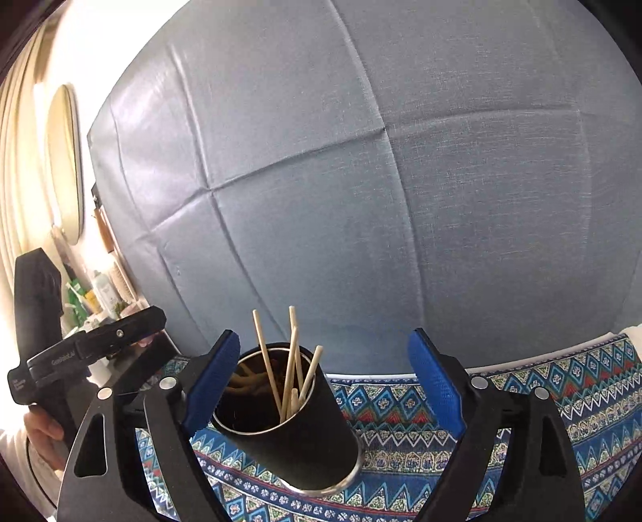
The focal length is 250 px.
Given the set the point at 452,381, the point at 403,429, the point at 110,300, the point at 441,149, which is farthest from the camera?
the point at 110,300

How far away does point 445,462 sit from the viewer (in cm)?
18.5

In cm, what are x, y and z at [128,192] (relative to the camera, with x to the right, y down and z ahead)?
(-35.1, -13.7, 33.3)

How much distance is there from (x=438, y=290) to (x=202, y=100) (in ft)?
1.130

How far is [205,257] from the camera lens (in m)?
0.326

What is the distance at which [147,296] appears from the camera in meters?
0.474

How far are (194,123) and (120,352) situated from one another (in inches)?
24.85

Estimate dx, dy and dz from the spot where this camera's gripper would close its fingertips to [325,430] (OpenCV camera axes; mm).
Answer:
(3, 97, 42)

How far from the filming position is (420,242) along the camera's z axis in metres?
0.221

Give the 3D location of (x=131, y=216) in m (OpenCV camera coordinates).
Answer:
(-0.358, -0.097, 0.359)

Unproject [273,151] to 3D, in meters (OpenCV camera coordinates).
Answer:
(-0.047, -0.115, 0.224)

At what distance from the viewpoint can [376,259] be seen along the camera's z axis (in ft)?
0.801

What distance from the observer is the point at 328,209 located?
23.6 centimetres

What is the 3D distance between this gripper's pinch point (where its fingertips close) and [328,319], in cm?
17.9

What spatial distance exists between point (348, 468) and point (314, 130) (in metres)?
0.348

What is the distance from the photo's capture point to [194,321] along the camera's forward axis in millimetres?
432

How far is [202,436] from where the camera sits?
304mm

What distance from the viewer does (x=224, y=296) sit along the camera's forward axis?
353 millimetres

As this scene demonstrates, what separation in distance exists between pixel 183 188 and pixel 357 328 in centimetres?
29.2

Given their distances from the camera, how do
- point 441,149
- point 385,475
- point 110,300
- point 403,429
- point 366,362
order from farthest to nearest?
point 110,300 > point 366,362 > point 403,429 > point 385,475 > point 441,149

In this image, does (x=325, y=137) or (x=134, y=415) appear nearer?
(x=134, y=415)

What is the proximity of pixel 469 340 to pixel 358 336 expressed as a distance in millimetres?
143

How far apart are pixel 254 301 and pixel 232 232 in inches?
4.08

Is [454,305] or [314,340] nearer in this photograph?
[454,305]

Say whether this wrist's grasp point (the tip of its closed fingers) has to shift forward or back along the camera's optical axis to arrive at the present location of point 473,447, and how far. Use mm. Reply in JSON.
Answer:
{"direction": "back", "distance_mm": 86}

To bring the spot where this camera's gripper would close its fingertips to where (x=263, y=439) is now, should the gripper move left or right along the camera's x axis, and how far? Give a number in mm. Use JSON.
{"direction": "left", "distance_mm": 42}

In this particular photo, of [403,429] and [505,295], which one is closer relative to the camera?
[505,295]
